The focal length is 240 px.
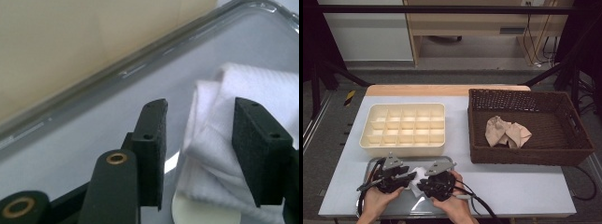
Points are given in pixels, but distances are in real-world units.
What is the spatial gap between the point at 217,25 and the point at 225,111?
0.360 ft

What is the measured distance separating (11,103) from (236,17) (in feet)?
0.541

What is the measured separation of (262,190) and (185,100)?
0.090 metres

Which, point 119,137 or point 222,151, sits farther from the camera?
point 119,137

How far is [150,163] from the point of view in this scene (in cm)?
7.4

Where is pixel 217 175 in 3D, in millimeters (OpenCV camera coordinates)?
(28, 25, 96)

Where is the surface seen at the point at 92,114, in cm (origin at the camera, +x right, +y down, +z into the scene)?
(-3.4, 0.2, 15.1)

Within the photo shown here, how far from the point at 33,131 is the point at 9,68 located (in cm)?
4.3

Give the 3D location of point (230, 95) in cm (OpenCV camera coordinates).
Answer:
(3.3, -0.7, 9.7)

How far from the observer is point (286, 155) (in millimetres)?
66

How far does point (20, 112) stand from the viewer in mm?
146

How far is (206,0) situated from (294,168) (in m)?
0.142

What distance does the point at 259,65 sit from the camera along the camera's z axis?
0.538 feet

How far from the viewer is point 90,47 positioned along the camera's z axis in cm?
13.7

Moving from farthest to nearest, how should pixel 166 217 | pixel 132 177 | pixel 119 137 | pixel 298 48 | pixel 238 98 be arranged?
pixel 298 48, pixel 119 137, pixel 166 217, pixel 238 98, pixel 132 177

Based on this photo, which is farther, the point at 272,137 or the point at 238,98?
the point at 238,98

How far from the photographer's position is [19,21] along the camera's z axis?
0.102m

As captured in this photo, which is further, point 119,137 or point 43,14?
point 119,137

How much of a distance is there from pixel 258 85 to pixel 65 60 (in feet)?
0.322

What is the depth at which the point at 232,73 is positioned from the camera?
99 mm

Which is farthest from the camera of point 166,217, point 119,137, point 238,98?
point 119,137

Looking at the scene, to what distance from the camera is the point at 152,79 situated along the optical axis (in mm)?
161

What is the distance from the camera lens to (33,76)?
0.130 meters
